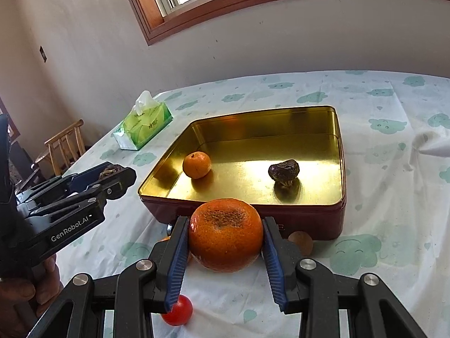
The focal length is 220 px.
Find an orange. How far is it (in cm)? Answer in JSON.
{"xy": [226, 228], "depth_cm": 10.3}
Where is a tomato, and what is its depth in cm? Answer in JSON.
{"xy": [180, 313], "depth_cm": 15.5}
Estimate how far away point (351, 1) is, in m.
0.403
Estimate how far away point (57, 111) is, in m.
2.215
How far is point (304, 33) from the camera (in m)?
0.551
